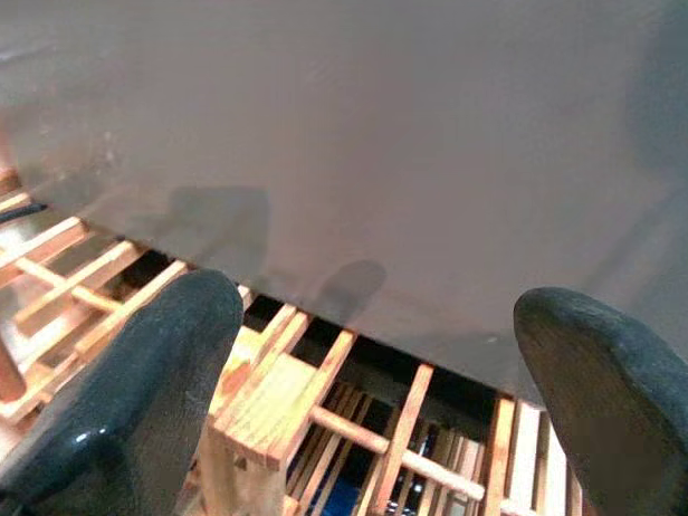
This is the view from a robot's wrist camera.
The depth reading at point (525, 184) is 173 millimetres.
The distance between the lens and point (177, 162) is 241 millimetres.
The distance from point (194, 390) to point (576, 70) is 146 millimetres.
